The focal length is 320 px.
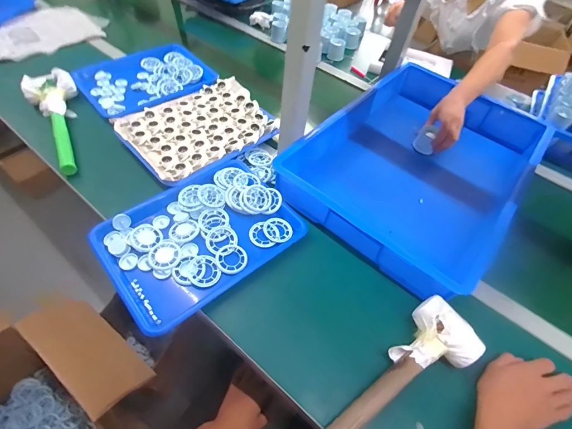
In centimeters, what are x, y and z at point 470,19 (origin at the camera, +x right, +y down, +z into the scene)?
(59.6, -63.2, 102.3)

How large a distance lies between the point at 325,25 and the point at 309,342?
3.558 feet

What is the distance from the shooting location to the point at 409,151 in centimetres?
79.9

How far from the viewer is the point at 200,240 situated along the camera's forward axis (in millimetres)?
598

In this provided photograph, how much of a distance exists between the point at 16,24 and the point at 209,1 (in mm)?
678

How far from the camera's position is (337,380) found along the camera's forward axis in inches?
20.11

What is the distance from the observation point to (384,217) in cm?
70.3

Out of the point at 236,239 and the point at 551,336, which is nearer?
the point at 236,239

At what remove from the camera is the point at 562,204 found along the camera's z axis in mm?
1458

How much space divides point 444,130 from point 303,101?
0.362 m

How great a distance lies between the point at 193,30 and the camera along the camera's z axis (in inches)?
57.73

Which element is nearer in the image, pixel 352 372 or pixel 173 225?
pixel 352 372

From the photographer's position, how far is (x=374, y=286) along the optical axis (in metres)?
0.580

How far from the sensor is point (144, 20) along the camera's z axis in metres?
2.179

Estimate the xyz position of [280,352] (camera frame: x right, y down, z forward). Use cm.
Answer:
(-0.9, 23.7, 54.0)

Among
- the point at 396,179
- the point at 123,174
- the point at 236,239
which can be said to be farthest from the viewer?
the point at 123,174

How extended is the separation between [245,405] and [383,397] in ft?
0.891

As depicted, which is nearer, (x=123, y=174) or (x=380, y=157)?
(x=380, y=157)

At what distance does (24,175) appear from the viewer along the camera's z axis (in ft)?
5.060

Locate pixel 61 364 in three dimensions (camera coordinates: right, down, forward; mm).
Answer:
(-554, 369, 778)

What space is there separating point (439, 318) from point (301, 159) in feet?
1.327

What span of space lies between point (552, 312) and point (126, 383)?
77.20 inches

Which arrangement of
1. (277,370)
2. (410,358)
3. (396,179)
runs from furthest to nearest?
(396,179)
(277,370)
(410,358)
